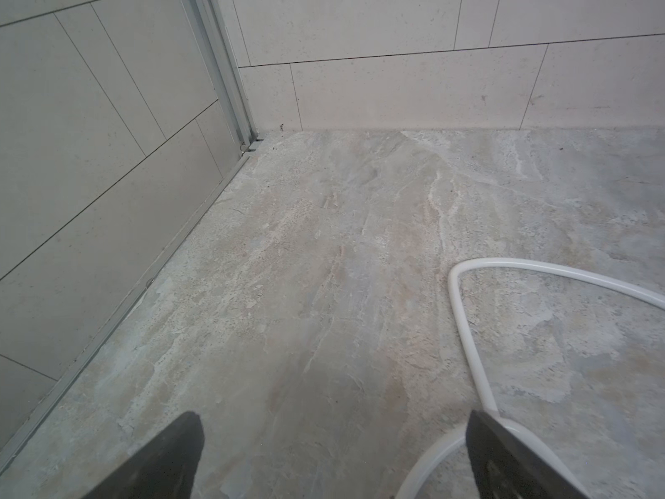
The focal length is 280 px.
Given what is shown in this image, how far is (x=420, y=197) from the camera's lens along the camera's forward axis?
279 millimetres

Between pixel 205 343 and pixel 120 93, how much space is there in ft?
0.818

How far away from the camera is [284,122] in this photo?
1.477 feet

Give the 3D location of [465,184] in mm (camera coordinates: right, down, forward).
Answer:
(134, -60, 282)

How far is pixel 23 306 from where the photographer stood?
0.221 meters

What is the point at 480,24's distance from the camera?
31.5 centimetres

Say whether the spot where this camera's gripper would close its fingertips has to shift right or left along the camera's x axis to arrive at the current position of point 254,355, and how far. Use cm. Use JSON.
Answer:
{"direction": "left", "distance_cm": 5.6}

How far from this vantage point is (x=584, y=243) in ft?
0.705

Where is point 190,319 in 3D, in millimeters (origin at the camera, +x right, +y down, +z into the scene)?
(-113, 53, 222)

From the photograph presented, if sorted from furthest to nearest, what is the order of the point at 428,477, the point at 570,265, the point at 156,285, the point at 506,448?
the point at 156,285
the point at 570,265
the point at 428,477
the point at 506,448

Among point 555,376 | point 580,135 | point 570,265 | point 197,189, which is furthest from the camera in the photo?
point 197,189

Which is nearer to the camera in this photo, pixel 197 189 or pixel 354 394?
pixel 354 394

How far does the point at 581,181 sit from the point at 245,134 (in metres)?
0.432

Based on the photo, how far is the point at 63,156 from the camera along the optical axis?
242mm

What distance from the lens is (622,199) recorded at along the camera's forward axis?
239mm

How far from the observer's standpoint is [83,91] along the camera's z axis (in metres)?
0.253

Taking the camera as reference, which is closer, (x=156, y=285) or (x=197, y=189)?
(x=156, y=285)

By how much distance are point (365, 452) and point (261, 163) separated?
1.063 ft

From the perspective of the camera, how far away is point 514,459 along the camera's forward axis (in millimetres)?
67

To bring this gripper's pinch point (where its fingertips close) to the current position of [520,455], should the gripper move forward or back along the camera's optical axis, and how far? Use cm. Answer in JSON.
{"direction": "back", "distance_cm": 2.5}

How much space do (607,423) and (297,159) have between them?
0.350 m

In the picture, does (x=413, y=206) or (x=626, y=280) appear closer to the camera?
(x=626, y=280)

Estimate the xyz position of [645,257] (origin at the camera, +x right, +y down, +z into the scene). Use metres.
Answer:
(0.227, 0.005, 0.199)

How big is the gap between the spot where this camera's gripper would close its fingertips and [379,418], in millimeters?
78

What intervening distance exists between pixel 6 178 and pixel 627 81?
1.926ft

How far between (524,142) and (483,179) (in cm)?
8.3

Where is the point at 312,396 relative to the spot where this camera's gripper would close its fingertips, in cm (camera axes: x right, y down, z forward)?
(-1.4, 3.1, 7.7)
